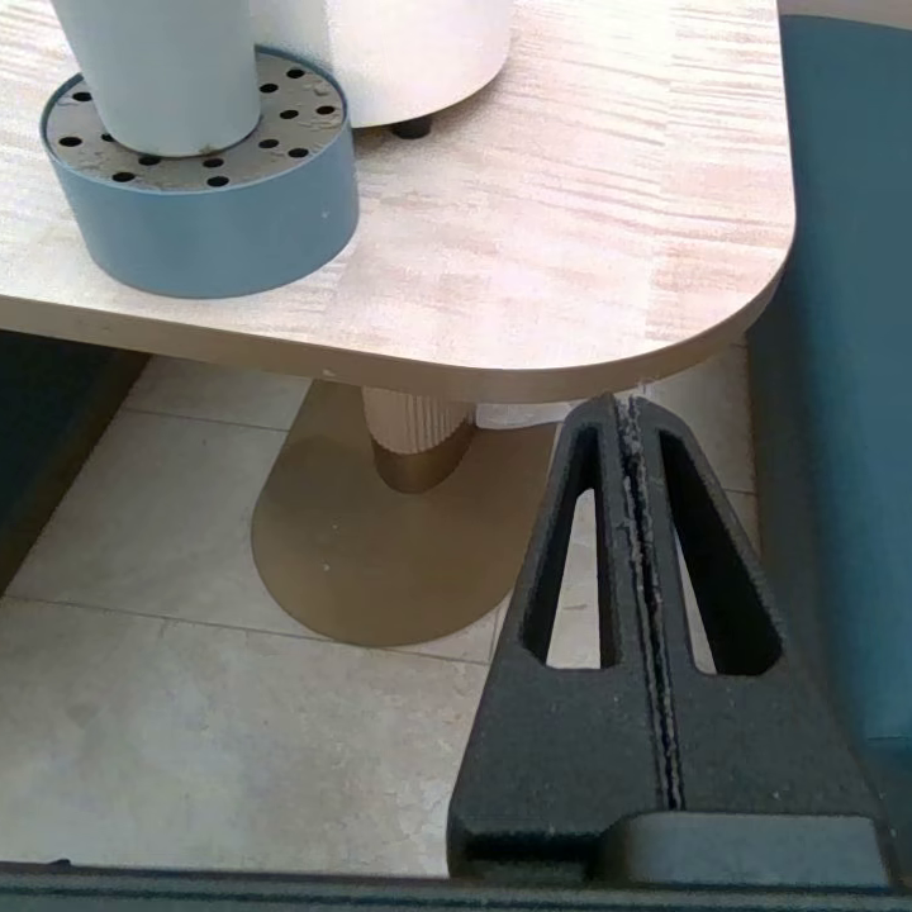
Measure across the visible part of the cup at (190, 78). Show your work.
True size ~ 6.1 cm
Edges: (85, 78), (257, 78)
Apparent size = 257 - 85 = 172 px
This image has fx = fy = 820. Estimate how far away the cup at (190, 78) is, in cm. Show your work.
Depth = focal length * true size / apparent size = 820 * 6.1 / 172 = 29.1 cm
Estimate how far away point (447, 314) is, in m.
0.34
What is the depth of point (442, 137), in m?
0.43
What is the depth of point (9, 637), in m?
1.00
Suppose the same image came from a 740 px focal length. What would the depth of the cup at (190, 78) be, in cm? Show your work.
Depth = focal length * true size / apparent size = 740 * 6.1 / 172 = 26.2 cm
